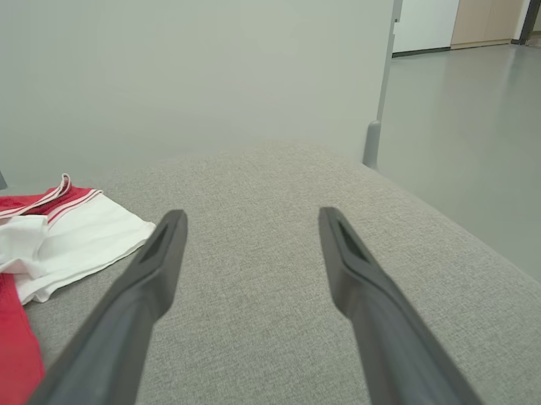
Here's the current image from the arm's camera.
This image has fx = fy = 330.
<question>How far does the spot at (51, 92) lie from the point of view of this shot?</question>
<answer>624 mm</answer>
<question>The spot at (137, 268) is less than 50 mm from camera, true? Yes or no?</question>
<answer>No</answer>
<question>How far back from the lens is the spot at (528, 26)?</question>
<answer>3556 mm</answer>
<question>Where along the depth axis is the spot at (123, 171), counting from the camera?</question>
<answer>440 mm</answer>
